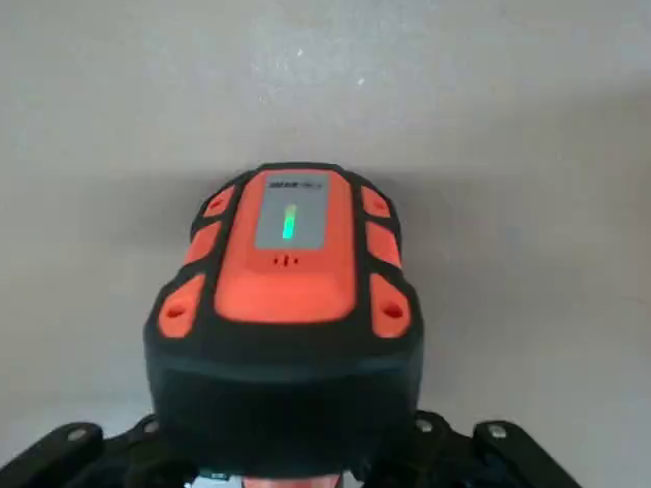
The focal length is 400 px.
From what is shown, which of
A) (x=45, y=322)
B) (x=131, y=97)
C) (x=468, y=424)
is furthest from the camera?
(x=468, y=424)

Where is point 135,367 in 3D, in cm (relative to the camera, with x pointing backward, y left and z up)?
(-18.9, 9.0, -5.9)

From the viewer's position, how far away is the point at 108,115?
160 mm

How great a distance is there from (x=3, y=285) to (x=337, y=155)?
0.520 feet

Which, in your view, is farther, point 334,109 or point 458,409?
point 458,409

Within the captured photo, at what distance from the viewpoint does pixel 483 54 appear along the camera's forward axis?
0.159 m

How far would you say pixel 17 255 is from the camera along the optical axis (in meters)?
0.173

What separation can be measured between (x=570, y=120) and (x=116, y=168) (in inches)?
7.51

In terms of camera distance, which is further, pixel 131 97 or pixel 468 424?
pixel 468 424

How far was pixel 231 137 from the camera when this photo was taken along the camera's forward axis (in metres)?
0.163

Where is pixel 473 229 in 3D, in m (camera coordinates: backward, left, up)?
(-0.177, -0.066, 0.006)

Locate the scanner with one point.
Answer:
(287, 272)

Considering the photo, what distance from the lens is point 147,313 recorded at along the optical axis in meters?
0.182

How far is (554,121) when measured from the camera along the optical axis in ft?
0.545

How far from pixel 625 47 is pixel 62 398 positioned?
0.294 m

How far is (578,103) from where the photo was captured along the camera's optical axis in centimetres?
16.5

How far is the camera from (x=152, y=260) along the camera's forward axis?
17.6cm

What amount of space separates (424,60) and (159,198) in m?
0.123
